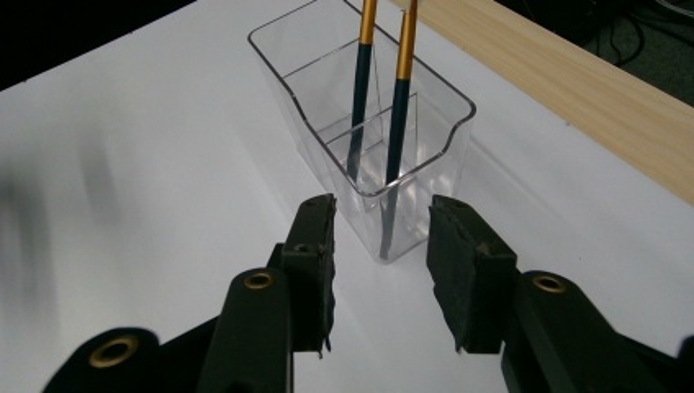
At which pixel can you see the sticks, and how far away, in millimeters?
[360,74], 202 millimeters

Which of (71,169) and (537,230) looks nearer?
(537,230)

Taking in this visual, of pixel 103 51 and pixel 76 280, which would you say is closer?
pixel 76 280

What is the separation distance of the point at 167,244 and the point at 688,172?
38.9 cm

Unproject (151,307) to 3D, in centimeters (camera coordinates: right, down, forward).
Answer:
(-13.2, 7.5, 23.9)

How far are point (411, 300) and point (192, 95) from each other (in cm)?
28.2

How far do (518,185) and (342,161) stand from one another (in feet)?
0.429

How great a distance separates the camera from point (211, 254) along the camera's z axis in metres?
0.252

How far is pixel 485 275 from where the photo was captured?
0.235 feet

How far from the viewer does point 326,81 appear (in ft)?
0.686

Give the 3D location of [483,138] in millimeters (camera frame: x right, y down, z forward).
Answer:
(105, -44, 272)

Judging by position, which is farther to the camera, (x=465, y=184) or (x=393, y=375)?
(x=465, y=184)

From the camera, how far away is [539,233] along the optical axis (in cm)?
22.4

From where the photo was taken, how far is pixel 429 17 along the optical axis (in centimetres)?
39.6

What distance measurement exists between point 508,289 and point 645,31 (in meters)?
1.950

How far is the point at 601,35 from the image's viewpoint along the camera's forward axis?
1472 millimetres

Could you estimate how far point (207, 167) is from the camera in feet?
0.971

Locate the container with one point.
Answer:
(454, 107)

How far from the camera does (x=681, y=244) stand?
0.207m
